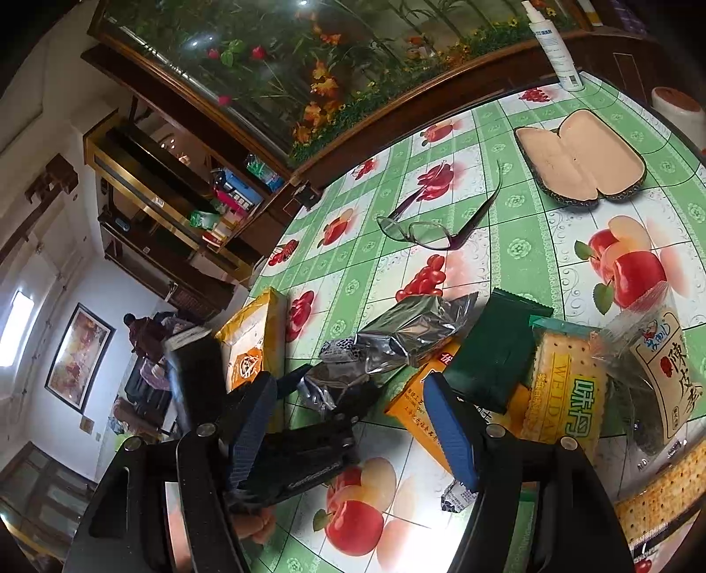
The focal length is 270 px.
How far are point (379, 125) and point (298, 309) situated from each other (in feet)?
3.509

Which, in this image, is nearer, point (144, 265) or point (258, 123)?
point (258, 123)

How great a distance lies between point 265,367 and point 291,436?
6.54 inches

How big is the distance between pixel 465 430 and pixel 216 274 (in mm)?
4248

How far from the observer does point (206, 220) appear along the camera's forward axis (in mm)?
1892

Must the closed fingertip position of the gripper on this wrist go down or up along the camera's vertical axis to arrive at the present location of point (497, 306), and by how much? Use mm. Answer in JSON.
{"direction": "up", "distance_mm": 34}

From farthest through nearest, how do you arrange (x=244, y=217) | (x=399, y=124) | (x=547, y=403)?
1. (x=244, y=217)
2. (x=399, y=124)
3. (x=547, y=403)

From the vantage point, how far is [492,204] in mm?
247

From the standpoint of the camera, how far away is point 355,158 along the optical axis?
124.1 cm

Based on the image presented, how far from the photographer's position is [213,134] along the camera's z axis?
1301 millimetres

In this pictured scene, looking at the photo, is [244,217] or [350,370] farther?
[244,217]

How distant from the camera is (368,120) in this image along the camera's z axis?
1.043m

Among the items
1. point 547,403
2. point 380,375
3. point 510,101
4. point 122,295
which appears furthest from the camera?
point 122,295

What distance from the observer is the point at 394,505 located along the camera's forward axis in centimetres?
15.5

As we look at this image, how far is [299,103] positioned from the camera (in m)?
1.088

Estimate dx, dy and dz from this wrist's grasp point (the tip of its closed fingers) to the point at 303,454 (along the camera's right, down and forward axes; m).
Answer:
(-0.031, 0.061, 0.026)

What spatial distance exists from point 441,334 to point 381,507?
140mm

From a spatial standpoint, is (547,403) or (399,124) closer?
(547,403)

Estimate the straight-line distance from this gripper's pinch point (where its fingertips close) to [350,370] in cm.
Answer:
9.2

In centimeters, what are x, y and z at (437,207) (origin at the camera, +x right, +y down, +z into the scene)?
(11.0, -12.0, 31.1)

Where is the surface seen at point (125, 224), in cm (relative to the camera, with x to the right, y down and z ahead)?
(-318.1, -113.1, 276.3)

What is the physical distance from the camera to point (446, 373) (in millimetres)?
167

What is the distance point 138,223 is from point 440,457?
4491 millimetres

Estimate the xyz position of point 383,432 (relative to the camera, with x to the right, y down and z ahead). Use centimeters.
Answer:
(2.7, 10.3, 20.0)

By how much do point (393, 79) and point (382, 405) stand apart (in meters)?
1.274

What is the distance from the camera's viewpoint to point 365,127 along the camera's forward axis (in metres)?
1.076

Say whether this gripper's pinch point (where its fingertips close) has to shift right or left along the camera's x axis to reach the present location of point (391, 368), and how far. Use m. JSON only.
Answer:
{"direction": "right", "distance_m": 0.033}
